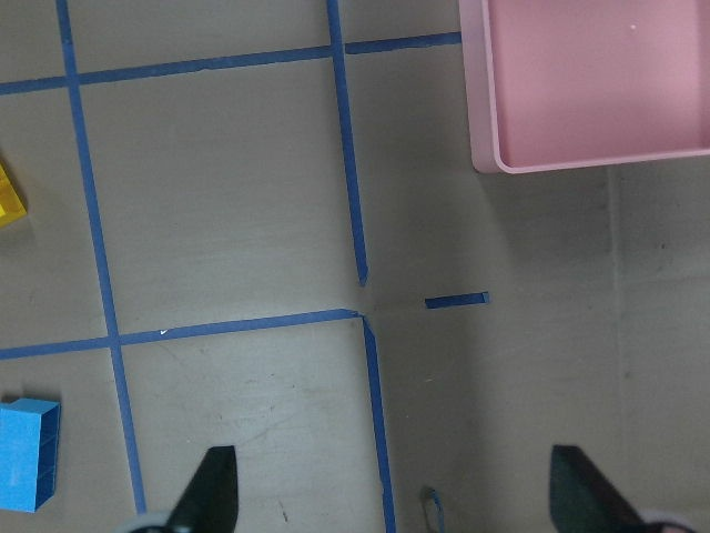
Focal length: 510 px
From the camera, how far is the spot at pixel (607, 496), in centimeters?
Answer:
11.7 centimeters
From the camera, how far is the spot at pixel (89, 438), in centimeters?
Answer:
49.5 centimeters
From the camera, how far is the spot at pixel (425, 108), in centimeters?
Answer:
47.0 centimeters
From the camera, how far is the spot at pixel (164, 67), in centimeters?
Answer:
46.4 centimeters
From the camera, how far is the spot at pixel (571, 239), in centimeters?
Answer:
48.4 centimeters
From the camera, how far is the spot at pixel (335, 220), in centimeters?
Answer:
47.9 centimeters
